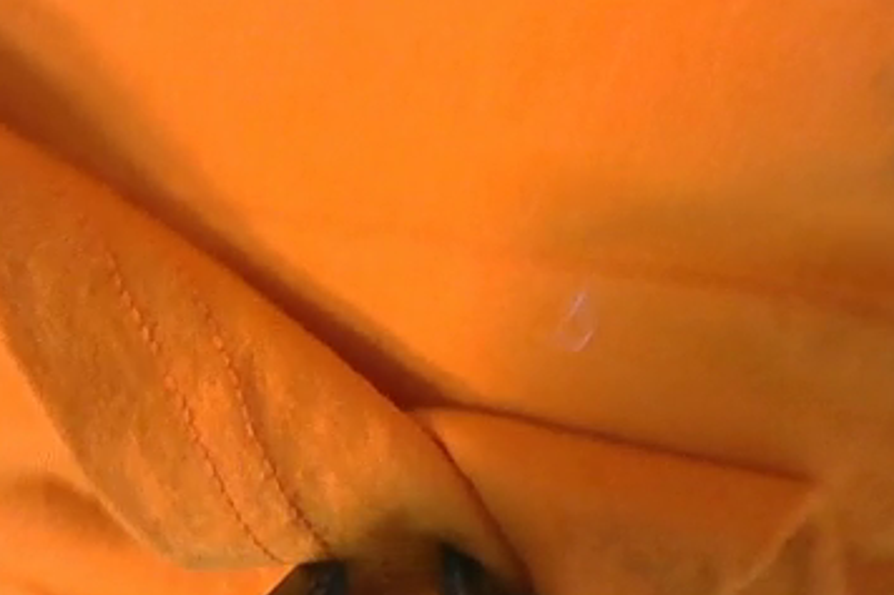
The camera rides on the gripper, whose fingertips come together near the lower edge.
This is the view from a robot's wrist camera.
Question: Say how far the tool tip is from the orange t-shirt @ (506,76).
(A) 0.04 meters
(B) 0.07 meters
(C) 0.12 meters
(D) 0.03 meters
Answer: B

